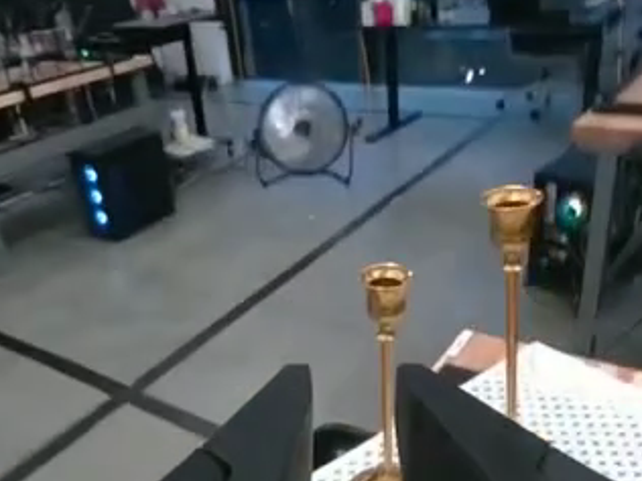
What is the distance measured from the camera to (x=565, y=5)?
411.3 cm

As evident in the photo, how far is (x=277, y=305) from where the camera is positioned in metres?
2.79

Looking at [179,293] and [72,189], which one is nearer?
[179,293]

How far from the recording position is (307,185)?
4113 millimetres

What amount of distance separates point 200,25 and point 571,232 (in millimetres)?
3436

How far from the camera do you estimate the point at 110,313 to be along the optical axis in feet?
9.33

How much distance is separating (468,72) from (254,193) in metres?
1.97

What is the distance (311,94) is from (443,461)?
4062 millimetres

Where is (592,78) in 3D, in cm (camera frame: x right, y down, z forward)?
(165.6, -98.9, 414.3)

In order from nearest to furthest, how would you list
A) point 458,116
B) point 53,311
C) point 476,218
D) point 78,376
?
1. point 78,376
2. point 53,311
3. point 476,218
4. point 458,116

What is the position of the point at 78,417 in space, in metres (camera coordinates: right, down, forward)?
(-0.839, 0.610, 2.197)

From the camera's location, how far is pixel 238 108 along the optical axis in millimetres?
5279

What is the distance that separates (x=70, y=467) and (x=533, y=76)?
4.07 meters

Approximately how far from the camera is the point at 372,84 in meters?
5.16

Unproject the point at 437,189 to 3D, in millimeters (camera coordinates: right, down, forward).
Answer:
(668, -287, 3846)

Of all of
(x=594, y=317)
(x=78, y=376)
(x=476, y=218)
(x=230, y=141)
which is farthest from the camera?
(x=230, y=141)

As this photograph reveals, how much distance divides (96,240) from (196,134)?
1.24 m

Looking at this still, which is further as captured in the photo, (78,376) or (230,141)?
(230,141)

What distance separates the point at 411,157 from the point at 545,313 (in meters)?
2.09

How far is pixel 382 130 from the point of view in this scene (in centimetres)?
499.5

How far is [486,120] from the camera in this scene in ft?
16.48

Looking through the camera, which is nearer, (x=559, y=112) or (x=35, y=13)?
(x=35, y=13)

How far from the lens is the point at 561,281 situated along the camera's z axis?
259.3cm
